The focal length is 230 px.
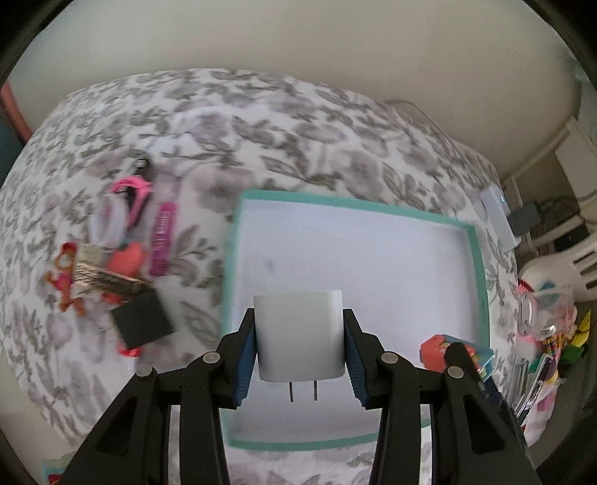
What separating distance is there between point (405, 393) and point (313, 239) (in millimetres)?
184

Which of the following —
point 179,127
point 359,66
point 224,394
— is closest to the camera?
point 224,394

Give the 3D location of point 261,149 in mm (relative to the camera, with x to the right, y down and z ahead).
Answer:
(-44, -133, 261)

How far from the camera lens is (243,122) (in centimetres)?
27.3

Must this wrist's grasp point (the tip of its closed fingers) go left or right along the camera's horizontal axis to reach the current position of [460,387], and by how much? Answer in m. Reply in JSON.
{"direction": "right", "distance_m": 0.054}

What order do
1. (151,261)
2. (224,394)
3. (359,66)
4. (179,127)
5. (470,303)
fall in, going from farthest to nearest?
(359,66) → (179,127) → (470,303) → (151,261) → (224,394)

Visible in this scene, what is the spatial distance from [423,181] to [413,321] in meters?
0.199

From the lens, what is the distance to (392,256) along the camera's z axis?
235 mm

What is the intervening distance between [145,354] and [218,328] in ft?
0.278

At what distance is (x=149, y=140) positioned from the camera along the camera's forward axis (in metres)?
0.238

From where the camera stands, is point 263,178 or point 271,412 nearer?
point 271,412

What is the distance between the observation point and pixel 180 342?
0.603 ft

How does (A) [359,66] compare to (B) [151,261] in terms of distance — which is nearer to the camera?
(B) [151,261]

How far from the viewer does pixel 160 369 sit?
17.2 cm

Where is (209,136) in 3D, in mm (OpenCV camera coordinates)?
(-116, -158, 258)

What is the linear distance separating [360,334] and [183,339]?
0.169 metres

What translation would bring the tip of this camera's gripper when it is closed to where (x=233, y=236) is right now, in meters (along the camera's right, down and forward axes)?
(-0.055, -0.052, 0.062)

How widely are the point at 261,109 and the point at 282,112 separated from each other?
31mm

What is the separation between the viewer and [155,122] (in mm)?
260

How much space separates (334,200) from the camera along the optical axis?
0.220 metres

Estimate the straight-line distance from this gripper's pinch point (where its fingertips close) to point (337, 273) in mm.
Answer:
100

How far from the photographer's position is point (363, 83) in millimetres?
334

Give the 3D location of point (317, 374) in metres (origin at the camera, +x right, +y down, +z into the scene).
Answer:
(0.009, 0.054, 0.095)

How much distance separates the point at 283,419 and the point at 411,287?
0.188 metres

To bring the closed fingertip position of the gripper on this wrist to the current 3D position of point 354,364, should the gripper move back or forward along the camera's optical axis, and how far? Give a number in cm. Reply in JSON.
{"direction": "back", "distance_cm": 4.8}

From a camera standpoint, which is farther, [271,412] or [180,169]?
[180,169]

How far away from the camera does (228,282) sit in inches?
7.11
